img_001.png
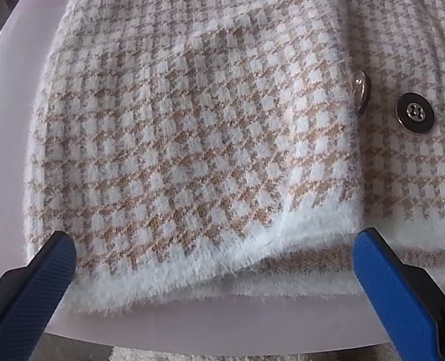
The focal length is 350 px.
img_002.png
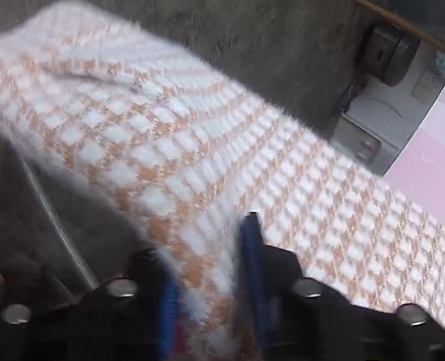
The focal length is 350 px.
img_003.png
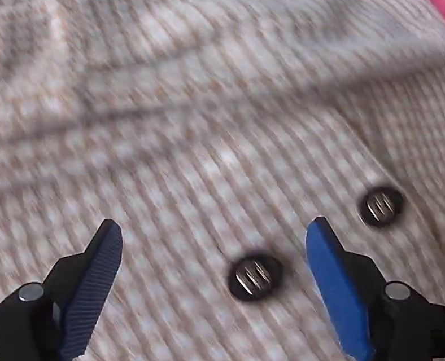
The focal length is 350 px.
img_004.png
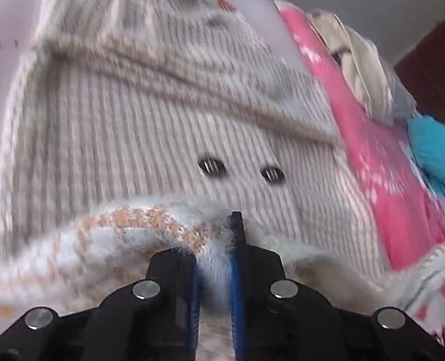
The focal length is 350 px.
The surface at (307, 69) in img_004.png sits 68.2 centimeters from the camera.
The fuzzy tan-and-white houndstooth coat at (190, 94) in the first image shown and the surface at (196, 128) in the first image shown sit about 2.2 centimeters from each other.
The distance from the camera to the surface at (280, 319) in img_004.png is 7.9 centimeters.
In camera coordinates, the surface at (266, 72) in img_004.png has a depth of 49.6 centimeters.
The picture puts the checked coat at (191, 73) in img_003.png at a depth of 18.0 centimeters.
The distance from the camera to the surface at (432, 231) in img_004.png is 63.6 centimeters.
